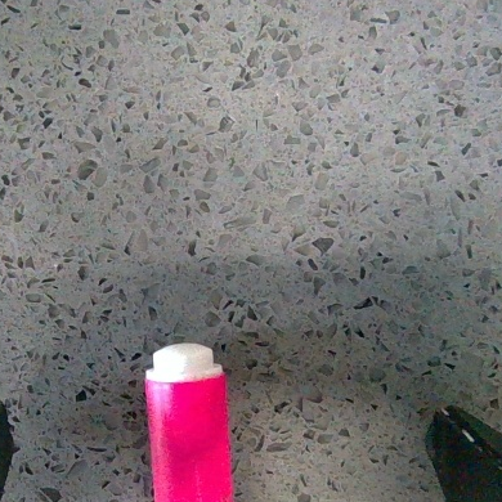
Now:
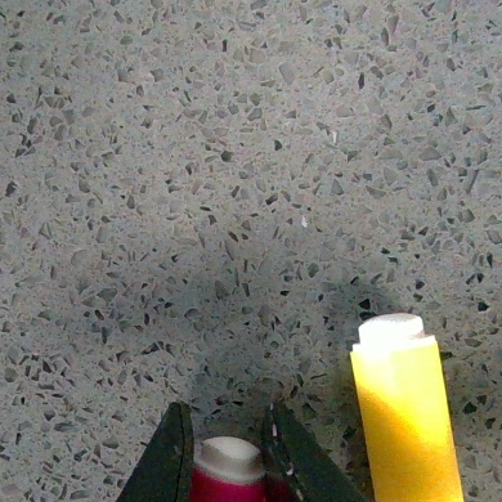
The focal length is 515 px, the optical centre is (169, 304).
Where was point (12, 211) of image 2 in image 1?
[225, 148]
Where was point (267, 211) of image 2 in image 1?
[498, 172]
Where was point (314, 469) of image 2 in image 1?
on the gripper
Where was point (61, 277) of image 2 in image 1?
[274, 221]
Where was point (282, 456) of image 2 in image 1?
on the gripper
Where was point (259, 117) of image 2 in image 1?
[498, 73]
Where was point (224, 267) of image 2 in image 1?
[449, 225]
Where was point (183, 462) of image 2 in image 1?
on the gripper
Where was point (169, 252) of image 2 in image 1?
[392, 206]
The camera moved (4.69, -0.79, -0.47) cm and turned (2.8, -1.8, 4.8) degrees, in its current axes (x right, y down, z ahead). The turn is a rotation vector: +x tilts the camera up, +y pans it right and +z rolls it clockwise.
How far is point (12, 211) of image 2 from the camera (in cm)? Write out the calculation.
In image 1: (225, 148)
Lens distortion: small
With the camera's turn undone = (225, 148) rotated by (-2.8, 1.8, -4.8) degrees = (228, 170)
Shift in x = 228 - 12 = 216 px
Pixels from centre = 228 - 169 = 59 px
Depth = (focal length × move right - pixels from centre × move ahead) / shift = (515 × 4.69 - 59 × (-0.47)) / 216 = (2415.35 - (-27.73)) / 216 = 2443.08 / 216 = 11.3 cm
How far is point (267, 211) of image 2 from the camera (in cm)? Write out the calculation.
In image 1: (498, 172)
Lens distortion: small
With the camera's turn undone = (498, 172) rotated by (-2.8, 1.8, -4.8) degrees = (505, 168)
Shift in x = 505 - 267 = 238 px
Pixels from centre = 505 - 169 = 336 px
Depth = (focal length × move right - pixels from centre × move ahead) / shift = (515 × 4.69 - 336 × (-0.47)) / 238 = (2415.35 - (-157.92)) / 238 = 2573.27 / 238 = 10.8 cm
